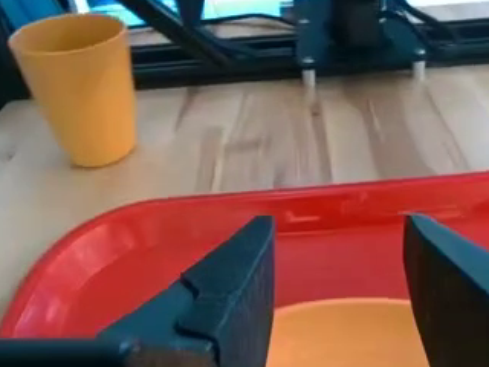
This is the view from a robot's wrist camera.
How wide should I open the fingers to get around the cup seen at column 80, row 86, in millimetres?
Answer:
74 millimetres
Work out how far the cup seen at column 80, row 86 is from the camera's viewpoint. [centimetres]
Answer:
36.2 centimetres
